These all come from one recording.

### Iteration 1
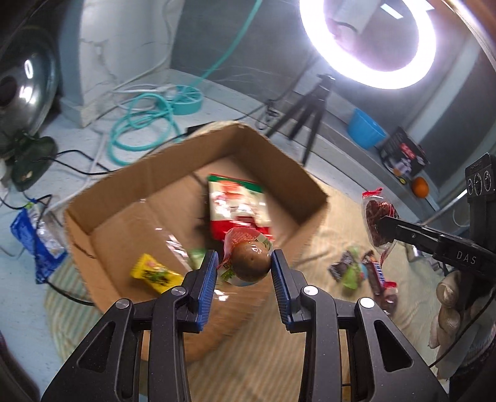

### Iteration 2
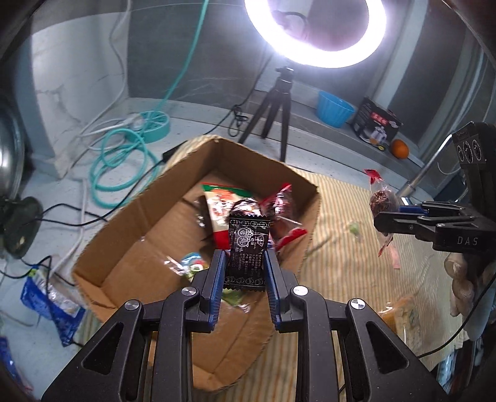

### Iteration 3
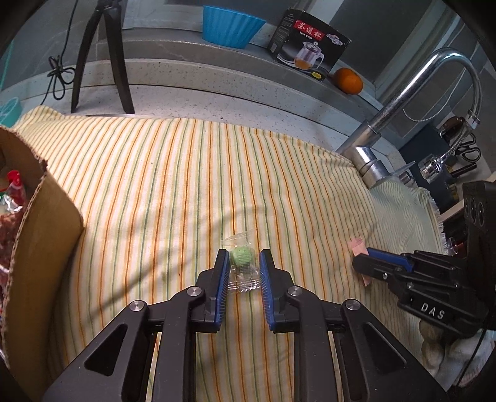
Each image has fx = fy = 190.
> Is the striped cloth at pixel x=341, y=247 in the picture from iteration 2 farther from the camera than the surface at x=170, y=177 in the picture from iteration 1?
yes
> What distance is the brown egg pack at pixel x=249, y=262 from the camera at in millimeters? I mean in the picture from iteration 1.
105 mm
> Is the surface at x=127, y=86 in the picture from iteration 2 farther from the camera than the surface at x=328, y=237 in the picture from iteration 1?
yes
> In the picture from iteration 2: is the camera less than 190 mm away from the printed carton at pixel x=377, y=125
no
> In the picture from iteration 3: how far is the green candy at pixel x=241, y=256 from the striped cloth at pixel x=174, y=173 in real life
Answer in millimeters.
85 mm
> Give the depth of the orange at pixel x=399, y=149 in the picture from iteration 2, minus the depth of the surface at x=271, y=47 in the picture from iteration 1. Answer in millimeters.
122 mm
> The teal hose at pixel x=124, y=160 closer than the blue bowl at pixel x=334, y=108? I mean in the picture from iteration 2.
yes
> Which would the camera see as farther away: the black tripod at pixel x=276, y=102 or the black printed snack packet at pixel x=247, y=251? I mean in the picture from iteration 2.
the black tripod
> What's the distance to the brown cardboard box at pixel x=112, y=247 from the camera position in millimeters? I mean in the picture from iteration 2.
158 mm
